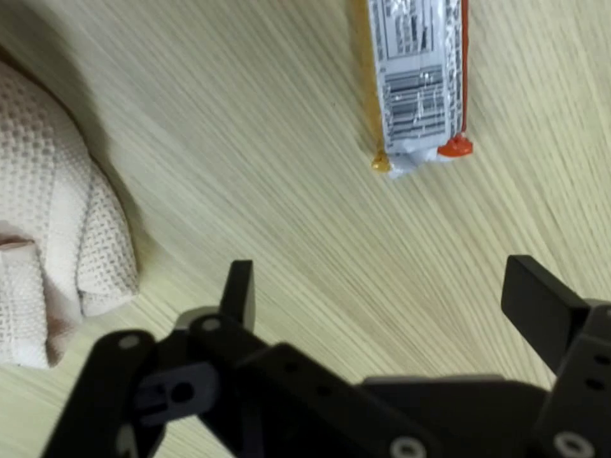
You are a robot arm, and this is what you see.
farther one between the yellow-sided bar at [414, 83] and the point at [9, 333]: point at [9, 333]
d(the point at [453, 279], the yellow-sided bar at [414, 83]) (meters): 0.15
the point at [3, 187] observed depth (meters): 0.22
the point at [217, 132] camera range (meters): 0.23
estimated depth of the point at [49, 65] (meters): 0.21
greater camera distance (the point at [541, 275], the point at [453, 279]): point at [453, 279]
